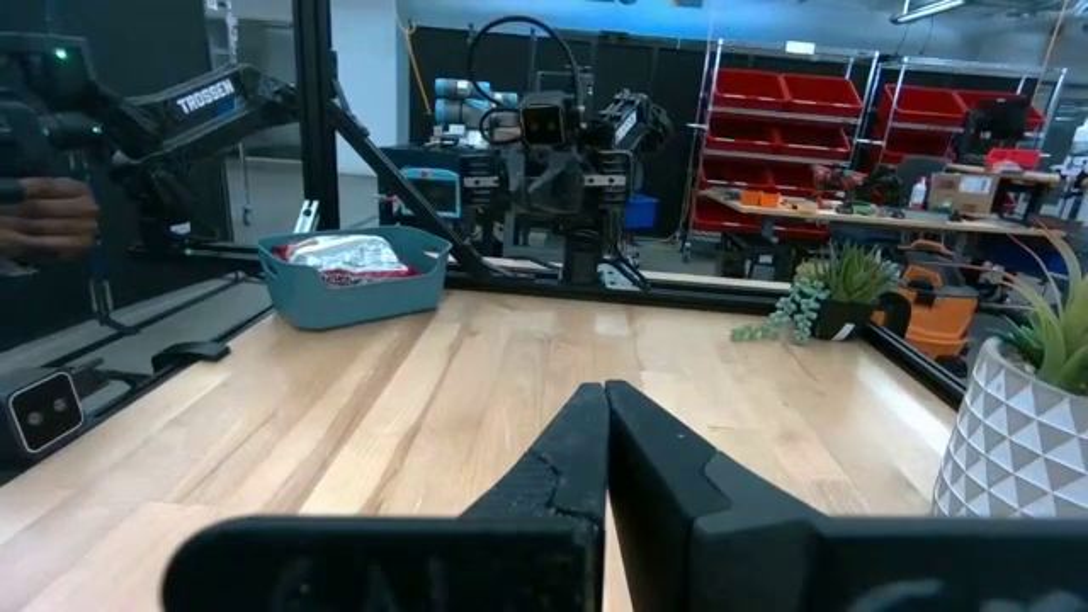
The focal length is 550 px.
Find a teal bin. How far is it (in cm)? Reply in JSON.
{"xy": [362, 293], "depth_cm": 60.0}
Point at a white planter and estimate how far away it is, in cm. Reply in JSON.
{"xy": [1020, 451], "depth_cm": 29.7}
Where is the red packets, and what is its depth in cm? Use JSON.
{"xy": [349, 255], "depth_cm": 61.6}
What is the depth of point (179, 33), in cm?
270.1
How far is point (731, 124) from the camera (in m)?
3.706
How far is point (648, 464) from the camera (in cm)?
7.3
